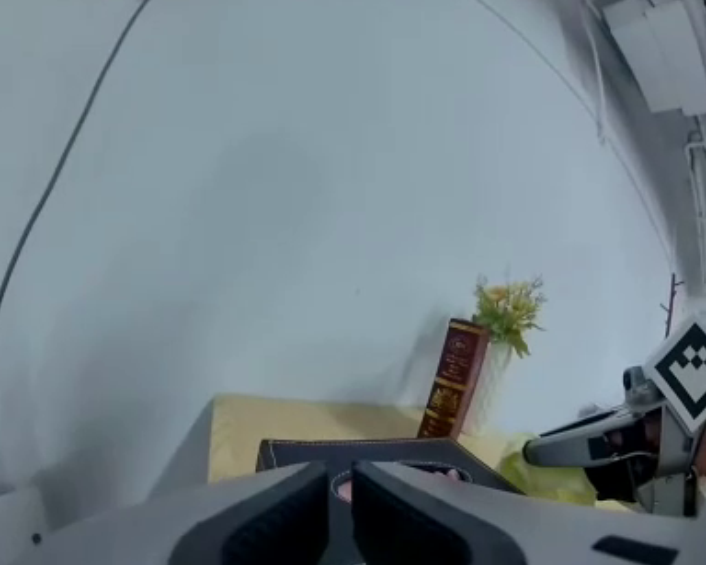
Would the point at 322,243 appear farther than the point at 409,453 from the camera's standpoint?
Yes

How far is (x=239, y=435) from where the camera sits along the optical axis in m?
0.320

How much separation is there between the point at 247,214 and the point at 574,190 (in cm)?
114.9

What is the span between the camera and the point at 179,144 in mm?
414

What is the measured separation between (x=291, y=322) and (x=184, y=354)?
0.643 ft

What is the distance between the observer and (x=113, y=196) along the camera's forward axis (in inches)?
14.49

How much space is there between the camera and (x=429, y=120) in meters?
0.621

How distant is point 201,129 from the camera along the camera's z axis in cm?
42.9

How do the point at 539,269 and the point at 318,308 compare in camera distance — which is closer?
the point at 318,308

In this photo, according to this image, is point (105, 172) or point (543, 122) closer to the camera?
point (105, 172)

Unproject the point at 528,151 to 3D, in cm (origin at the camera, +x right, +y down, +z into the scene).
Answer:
(54.9, -42.5, 78.5)

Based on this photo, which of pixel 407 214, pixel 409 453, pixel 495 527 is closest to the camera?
pixel 495 527

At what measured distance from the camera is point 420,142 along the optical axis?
61.0cm

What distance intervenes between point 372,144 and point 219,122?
0.296 m

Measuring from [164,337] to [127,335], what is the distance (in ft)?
0.210

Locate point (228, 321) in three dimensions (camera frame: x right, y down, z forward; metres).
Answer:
(-0.213, 0.063, 0.447)

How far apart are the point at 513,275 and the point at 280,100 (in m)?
0.719

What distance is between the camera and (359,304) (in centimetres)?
54.8

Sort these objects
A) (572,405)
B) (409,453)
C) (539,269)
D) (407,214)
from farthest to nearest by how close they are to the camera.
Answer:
(572,405) → (539,269) → (407,214) → (409,453)

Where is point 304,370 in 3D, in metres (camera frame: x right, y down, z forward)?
(-0.092, 0.166, 0.500)

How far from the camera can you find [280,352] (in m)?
0.482

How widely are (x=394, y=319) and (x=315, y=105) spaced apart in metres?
0.460

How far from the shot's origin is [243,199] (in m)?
0.461
